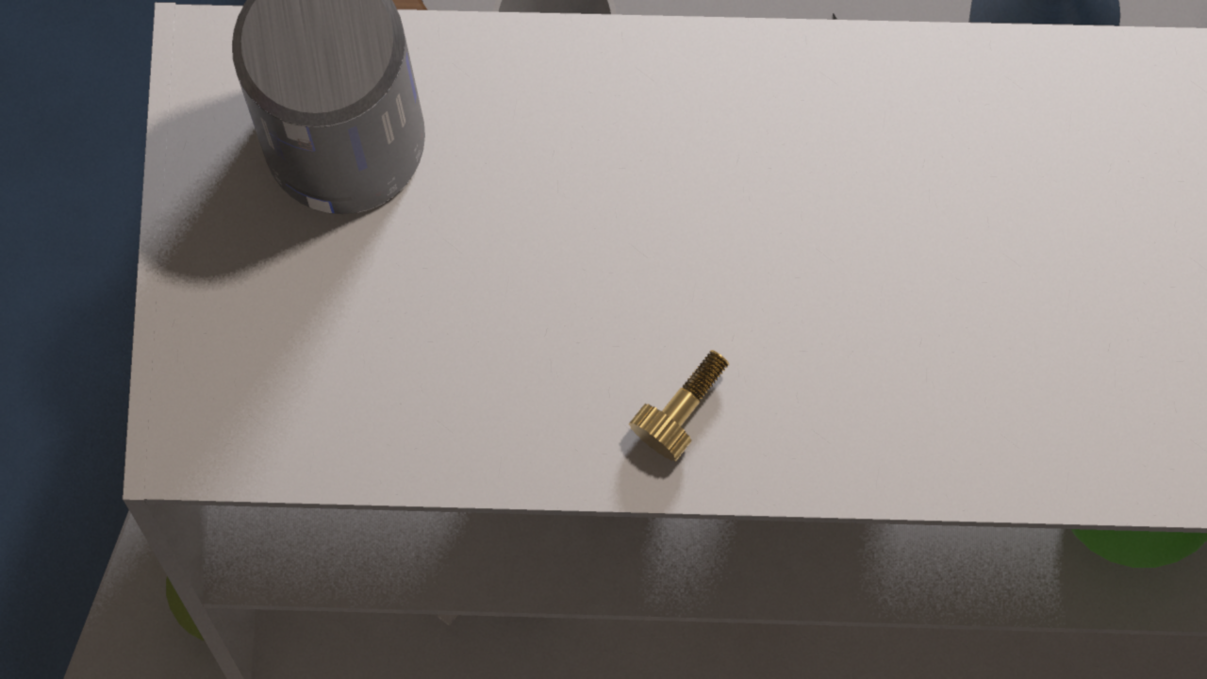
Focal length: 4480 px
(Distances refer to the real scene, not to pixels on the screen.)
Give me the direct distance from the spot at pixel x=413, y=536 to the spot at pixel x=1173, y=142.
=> ~39 cm.
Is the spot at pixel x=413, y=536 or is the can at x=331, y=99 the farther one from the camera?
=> The spot at pixel x=413, y=536.
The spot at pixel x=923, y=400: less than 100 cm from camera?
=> No.
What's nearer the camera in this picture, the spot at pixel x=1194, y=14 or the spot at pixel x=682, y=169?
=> The spot at pixel x=682, y=169.
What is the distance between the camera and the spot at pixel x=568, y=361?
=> ~179 cm.
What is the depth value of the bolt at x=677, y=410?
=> ~177 cm.
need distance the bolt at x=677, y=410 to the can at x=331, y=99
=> ~19 cm.
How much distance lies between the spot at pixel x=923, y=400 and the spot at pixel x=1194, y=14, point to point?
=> ~74 cm.
